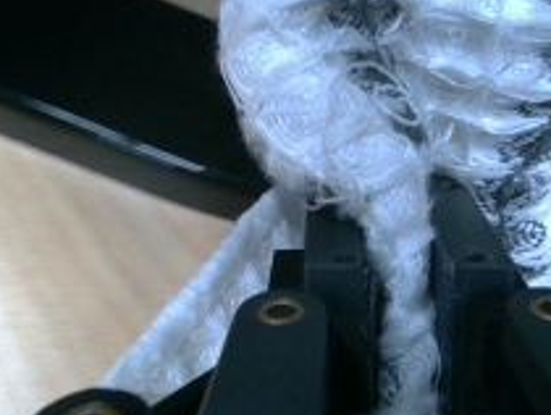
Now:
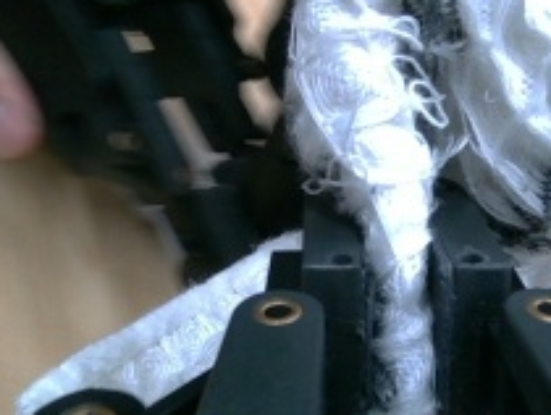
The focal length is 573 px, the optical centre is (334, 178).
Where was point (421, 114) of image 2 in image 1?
moved
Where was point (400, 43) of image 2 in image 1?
moved
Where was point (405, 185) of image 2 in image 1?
moved
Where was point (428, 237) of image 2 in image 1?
moved
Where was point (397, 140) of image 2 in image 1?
moved
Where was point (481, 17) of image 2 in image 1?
moved
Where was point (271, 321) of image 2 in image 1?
on the gripper
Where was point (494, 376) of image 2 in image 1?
on the gripper
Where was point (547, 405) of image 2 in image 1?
on the gripper
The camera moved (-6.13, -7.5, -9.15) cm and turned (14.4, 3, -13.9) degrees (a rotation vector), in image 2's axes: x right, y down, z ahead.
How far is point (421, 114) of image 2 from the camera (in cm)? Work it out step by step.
Same point in image 1: it moved, so can't triangulate
Estimated depth ≈ 9.3 cm
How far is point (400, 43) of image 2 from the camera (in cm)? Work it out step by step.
Same point in image 1: it moved, so can't triangulate
Estimated depth ≈ 9.2 cm
